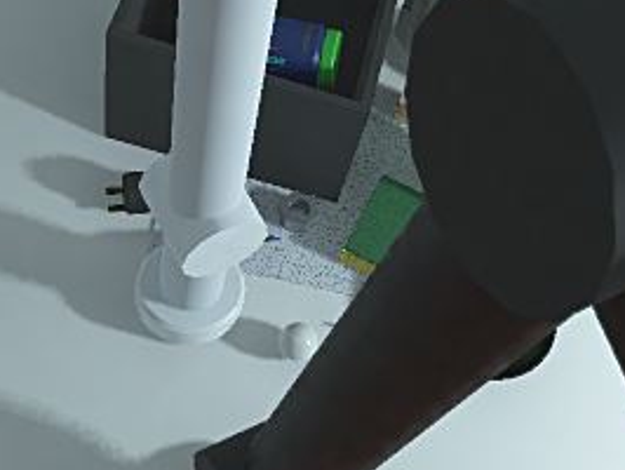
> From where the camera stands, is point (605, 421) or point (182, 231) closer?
point (182, 231)
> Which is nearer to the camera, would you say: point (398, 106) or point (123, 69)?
point (123, 69)
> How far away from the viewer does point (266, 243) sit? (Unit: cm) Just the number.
109.4
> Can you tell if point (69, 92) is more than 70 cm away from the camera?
yes
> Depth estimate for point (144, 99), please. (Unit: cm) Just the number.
105.5
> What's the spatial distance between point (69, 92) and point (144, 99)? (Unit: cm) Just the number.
13.6
